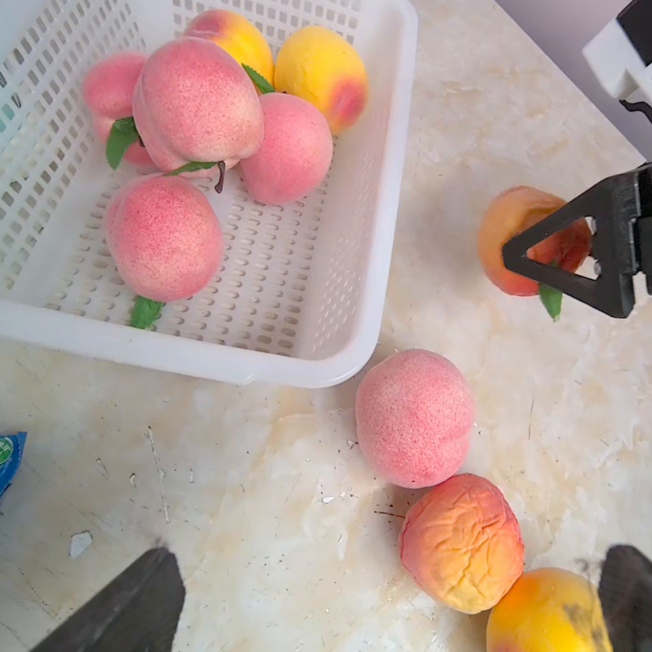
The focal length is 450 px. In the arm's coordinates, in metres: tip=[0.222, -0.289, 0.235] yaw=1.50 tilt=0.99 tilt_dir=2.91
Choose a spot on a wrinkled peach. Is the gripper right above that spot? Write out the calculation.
Wrinkled peach: at (458, 544)
Going straight down, the gripper lands at: (298, 581)
Gap right in the image: about 0.083 m
Gap up in the image: about 0.018 m
Image right, in the arm's axes = (cos(yaw), sin(yaw)) = (cos(1.50), sin(1.50)) = (0.071, 0.997)
Image up, in the arm's axes = (-sin(yaw), cos(yaw)) = (-0.997, 0.071)
Move = gap right * image right + gap up * image up = 0.083 * (0.071, 0.997) + 0.018 * (-0.997, 0.071) = (-0.012, 0.084) m
Goal = tip + move = (0.222, -0.289) + (-0.012, 0.084) = (0.210, -0.205) m
Distance to move = sqrt((-0.012)^2 + 0.084^2) = 0.085 m
Lined up (within 0.02 m)? 0.085 >= 0.02, so no
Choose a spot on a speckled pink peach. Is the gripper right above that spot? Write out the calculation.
Speckled pink peach: at (413, 395)
Going straight down, the gripper lands at: (298, 581)
Gap right in the image: about 0.053 m
Gap up in the image: about 0.092 m
Image right, in the arm's axes = (cos(yaw), sin(yaw)) = (cos(1.50), sin(1.50)) = (0.071, 0.997)
Image up, in the arm's axes = (-sin(yaw), cos(yaw)) = (-0.997, 0.071)
Move = gap right * image right + gap up * image up = 0.053 * (0.071, 0.997) + 0.092 * (-0.997, 0.071) = (-0.088, 0.059) m
Goal = tip + move = (0.222, -0.289) + (-0.088, 0.059) = (0.134, -0.230) m
Distance to move = sqrt((-0.088)^2 + 0.059^2) = 0.106 m
Lined up (within 0.02 m)? 0.106 >= 0.02, so no
